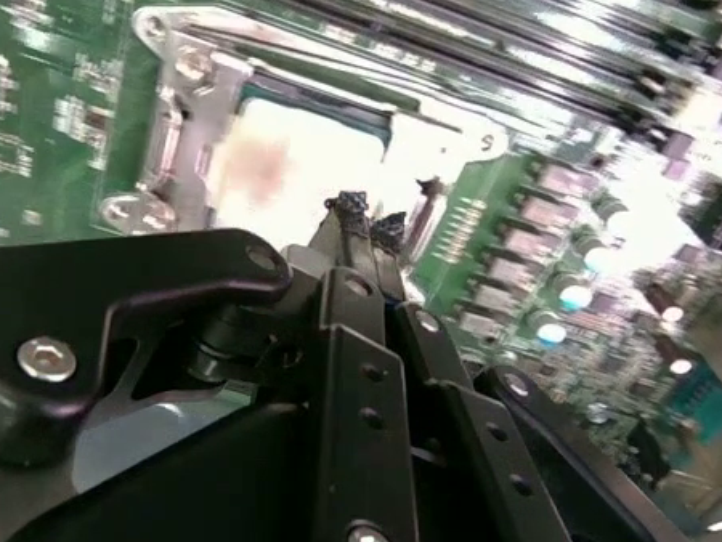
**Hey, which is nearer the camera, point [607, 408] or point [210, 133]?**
point [210, 133]

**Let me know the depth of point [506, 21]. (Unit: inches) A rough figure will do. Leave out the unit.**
6

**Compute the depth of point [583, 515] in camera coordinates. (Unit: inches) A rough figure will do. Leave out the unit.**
4

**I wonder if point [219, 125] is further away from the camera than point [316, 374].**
Yes

